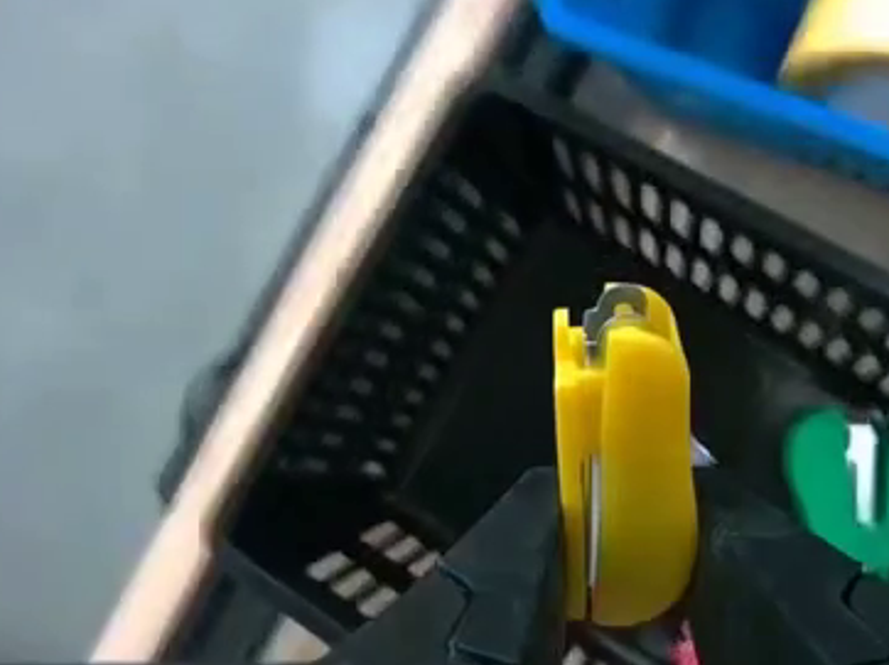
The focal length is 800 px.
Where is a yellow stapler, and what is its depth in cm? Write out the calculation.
Pixel: (620, 366)
Endpoints: (557, 458), (690, 451)
Apparent size = sqrt((690 - 557)^2 + (458 - 451)^2) = 133 px
Physical size ≈ 1.5 cm
Depth = focal length * physical size / apparent size = 800 * 1.5 / 133 = 9.0 cm
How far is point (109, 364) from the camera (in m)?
0.880
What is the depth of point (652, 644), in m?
0.190
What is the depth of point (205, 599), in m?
0.198
